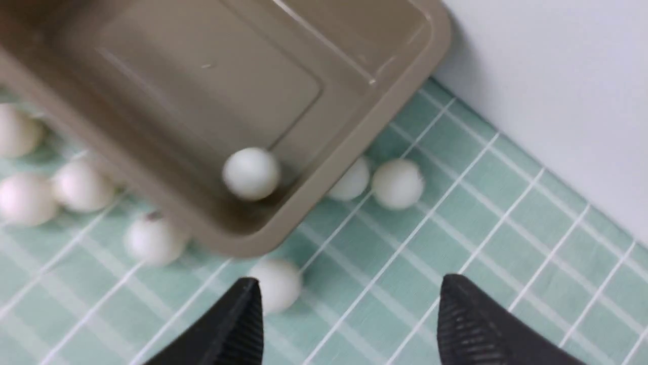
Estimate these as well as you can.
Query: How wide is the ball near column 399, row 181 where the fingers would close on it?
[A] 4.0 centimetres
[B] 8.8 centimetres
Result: A
